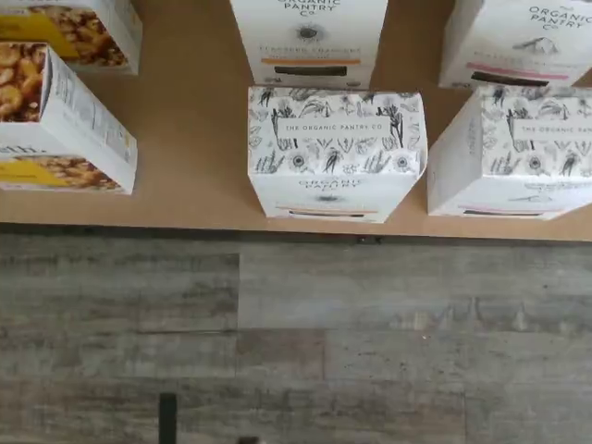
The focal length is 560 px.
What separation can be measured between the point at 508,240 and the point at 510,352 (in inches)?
4.81

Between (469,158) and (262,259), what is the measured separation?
28.8 cm

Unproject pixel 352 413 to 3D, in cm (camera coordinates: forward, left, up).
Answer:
(60.0, -5.3, -19.5)

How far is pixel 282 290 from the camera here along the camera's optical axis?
624 millimetres

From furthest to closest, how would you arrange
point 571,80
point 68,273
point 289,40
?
1. point 68,273
2. point 571,80
3. point 289,40

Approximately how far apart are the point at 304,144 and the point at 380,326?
0.296 metres

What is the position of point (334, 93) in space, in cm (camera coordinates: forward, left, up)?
(38.5, -2.1, 9.5)

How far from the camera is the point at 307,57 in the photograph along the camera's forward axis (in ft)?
1.692

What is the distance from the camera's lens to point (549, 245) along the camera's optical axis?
0.625m

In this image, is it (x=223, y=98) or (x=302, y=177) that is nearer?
(x=302, y=177)

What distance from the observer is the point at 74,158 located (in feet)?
1.465

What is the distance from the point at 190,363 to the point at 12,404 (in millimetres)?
196

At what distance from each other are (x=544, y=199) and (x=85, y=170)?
37.9 cm

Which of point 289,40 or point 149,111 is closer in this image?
point 289,40

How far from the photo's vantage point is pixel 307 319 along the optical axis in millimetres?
618

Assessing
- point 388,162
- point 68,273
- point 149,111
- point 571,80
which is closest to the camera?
point 388,162

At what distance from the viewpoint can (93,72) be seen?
22.97 inches

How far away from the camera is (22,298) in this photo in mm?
627

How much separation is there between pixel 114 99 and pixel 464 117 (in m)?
0.360

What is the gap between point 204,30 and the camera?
602 mm

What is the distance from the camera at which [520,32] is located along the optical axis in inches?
17.91

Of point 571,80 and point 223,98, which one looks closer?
point 571,80

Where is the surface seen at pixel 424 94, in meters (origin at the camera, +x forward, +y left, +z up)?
(0.583, -0.125, 0.143)
